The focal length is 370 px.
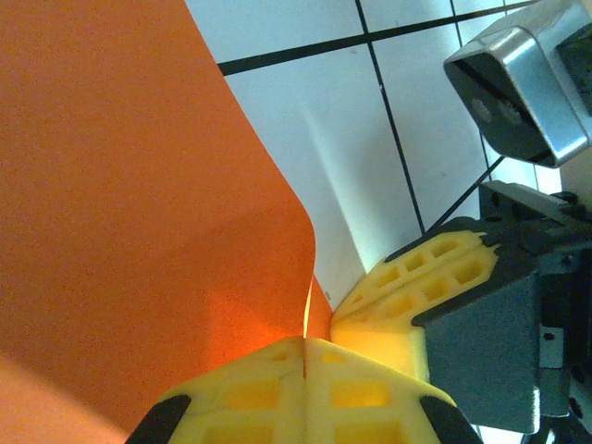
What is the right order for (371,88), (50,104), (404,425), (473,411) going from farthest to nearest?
(371,88) → (473,411) → (50,104) → (404,425)

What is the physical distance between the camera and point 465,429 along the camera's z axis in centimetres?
5.6

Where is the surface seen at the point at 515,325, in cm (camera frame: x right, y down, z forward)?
(6.3, 2.9, 10.4)

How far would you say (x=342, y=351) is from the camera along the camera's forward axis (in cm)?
8.2

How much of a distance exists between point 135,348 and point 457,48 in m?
0.239

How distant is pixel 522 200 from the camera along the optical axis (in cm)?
13.8

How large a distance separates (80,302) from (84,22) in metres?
0.067

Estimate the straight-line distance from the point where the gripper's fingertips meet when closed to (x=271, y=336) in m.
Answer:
0.029

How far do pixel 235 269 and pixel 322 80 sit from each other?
81 mm

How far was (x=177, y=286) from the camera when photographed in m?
0.100

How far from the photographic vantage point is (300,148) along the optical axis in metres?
0.133

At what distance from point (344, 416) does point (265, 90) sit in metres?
0.101

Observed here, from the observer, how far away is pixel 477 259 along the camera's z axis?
11.9 cm

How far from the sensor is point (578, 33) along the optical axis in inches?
3.43

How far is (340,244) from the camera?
14.6cm

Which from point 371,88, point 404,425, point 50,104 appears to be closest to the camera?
point 404,425

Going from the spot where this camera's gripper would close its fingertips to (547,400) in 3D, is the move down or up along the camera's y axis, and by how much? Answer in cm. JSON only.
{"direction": "down", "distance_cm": 2.4}

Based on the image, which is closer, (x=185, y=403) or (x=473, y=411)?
(x=185, y=403)

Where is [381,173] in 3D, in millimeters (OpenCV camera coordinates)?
(40, -23, 166)

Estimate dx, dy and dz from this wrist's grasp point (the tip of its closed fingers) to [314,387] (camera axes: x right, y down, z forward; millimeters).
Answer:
(2, -4, -26)

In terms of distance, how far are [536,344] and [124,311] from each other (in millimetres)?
115

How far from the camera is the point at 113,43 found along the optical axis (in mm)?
91

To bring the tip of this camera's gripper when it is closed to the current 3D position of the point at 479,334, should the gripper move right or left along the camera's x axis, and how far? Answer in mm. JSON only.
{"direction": "right", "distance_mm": 53}

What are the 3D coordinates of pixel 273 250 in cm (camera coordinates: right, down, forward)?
(-0.7, 0.9, 12.3)

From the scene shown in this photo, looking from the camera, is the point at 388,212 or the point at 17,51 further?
the point at 388,212

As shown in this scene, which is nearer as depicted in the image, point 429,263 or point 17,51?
point 17,51

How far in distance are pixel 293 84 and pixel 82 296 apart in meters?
0.096
